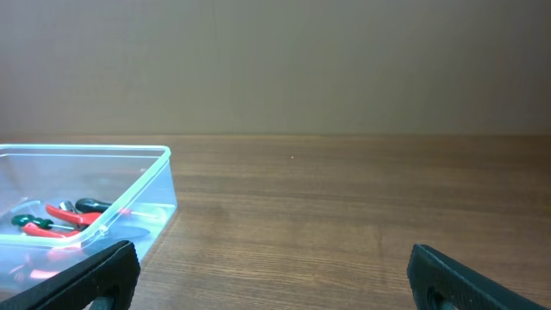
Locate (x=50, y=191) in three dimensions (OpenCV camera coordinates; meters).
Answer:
(-0.372, 0.063, 0.462)

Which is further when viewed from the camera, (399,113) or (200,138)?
(200,138)

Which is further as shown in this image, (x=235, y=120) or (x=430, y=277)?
(x=235, y=120)

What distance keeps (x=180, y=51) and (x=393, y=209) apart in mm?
513

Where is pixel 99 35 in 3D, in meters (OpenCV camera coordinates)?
(-0.378, -0.258, 0.603)

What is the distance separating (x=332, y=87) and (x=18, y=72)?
29.65 inches

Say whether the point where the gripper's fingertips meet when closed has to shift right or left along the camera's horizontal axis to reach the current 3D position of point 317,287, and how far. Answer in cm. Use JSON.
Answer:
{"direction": "right", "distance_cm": 4.7}

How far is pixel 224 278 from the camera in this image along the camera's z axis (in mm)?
311

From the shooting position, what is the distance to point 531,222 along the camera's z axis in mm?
353

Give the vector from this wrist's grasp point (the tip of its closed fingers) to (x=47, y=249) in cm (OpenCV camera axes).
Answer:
(-19.7, 4.9, 14.8)

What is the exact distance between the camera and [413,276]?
0.092 metres

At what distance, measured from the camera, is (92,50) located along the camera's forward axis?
24.44 inches

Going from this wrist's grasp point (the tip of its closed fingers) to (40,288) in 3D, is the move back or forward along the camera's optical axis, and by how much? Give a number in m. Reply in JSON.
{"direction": "back", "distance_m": 0.033}

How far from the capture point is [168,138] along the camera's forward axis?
67.7 cm

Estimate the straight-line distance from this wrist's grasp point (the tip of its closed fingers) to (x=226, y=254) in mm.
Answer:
269

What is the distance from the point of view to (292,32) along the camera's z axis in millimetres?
544

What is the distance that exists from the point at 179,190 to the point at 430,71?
0.523 m

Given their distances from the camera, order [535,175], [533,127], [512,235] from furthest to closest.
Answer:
[533,127]
[535,175]
[512,235]

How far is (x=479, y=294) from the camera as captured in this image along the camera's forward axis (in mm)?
64

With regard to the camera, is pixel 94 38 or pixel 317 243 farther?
pixel 94 38

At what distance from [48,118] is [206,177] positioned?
536 mm

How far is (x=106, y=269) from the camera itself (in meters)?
0.077

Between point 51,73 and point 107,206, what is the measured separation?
0.472 metres

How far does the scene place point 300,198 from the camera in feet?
1.418

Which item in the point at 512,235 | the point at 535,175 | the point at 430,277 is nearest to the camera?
the point at 430,277

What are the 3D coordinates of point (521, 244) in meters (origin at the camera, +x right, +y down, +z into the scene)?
(0.291, 0.106, 0.324)

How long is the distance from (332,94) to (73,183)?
19.74 inches
